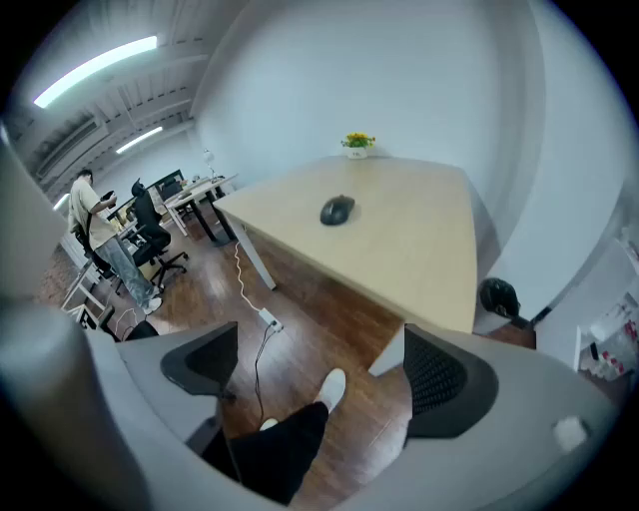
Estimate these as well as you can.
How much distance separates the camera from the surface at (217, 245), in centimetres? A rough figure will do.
182 centimetres
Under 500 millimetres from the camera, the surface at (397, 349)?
yes
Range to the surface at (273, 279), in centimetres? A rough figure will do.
124 centimetres
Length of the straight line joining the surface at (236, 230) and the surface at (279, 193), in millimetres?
438 millimetres
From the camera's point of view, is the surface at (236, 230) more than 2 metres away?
no
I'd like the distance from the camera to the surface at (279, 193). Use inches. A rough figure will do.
21 inches
